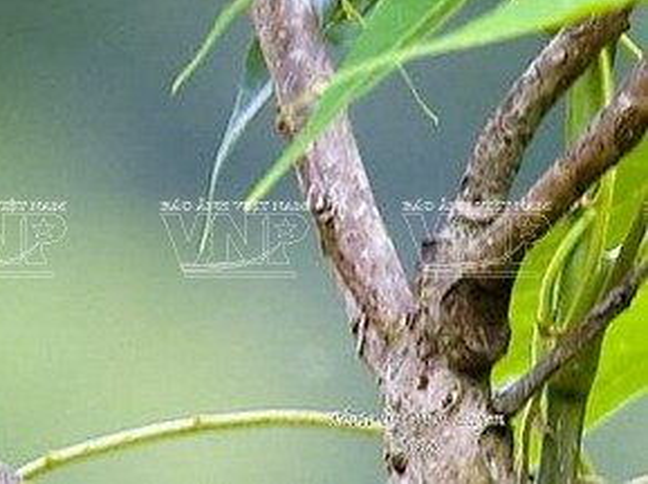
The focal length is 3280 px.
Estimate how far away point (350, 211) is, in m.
0.939
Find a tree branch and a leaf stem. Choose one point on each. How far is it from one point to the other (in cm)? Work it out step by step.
Tree branch: at (294, 97), depth ~ 96.5 cm
Leaf stem: at (200, 426), depth ~ 96.5 cm
Gap in the image plane ~ 10.1 cm
Depth gap = 96.5 - 96.5 = 0.0 cm
Straight-line distance = sqrt(gap in the image plane**2 + depth gap**2) = sqrt(10.1**2 + 0.0**2) = 10.1 cm
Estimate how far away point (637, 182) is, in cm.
85.7
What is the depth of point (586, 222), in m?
0.875
